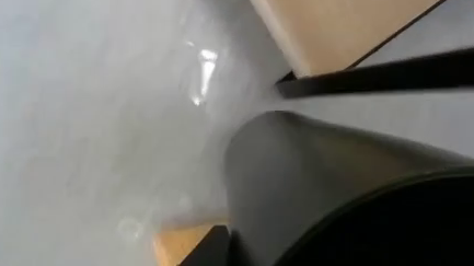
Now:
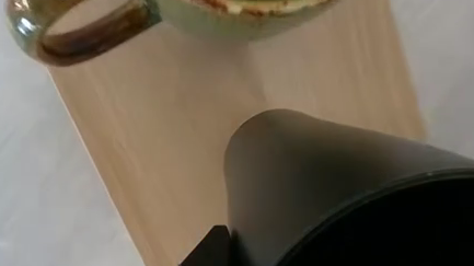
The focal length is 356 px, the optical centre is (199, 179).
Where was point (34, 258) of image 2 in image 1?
[65, 85]
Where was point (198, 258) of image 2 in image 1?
on the gripper
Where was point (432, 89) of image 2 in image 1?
out of view
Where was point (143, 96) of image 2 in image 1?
out of view
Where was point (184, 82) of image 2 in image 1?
out of view
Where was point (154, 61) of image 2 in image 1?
out of view
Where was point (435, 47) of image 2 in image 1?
out of view
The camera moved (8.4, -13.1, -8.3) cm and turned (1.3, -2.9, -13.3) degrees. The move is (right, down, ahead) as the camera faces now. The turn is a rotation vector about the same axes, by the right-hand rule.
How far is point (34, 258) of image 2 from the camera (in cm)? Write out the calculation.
Match in image 1: (65, 85)
Lens distortion: small
With the camera's turn undone = (65, 85) rotated by (-1.3, 2.9, 13.3) degrees = (109, 69)
Disparity in y = 69 − 258 = -189 px
Pixels from centre = 69 − 179 = -110 px
Depth = (focal length × move down − pixels from centre × move ahead) / disparity = (356 × (-13.1) − (-110) × (-8.3)) / (-189) = (-4663.6 − 913) / (-189) = -5576.6 / (-189) = 29.5 cm
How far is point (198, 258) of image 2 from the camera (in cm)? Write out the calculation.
Match in image 1: it moves with the camera, so can't triangulate
Depth by eye ≈ 8.1 cm
